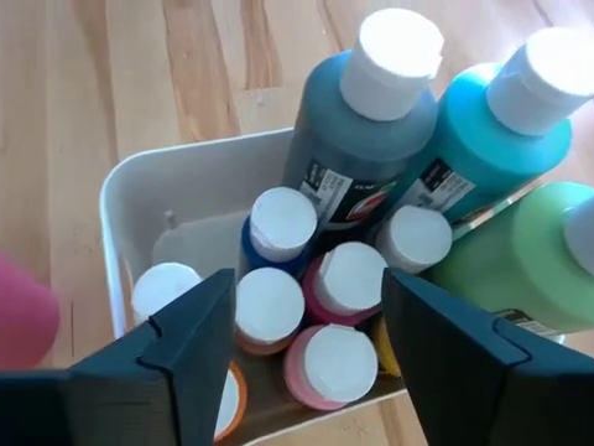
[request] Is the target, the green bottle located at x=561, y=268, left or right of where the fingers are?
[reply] right
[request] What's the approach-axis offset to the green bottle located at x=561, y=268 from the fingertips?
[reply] approx. 16 mm
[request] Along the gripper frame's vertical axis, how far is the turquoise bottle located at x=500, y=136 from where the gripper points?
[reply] up 33 mm
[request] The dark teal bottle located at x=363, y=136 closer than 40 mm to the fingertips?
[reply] no
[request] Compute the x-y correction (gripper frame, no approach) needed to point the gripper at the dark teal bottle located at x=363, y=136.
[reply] right 17 mm; up 34 mm
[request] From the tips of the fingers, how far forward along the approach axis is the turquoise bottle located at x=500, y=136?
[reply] approx. 47 mm
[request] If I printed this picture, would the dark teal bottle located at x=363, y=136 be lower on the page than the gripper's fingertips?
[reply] no
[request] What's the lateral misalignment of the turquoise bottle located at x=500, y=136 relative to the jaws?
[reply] right 67 mm
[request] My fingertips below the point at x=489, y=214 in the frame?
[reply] yes
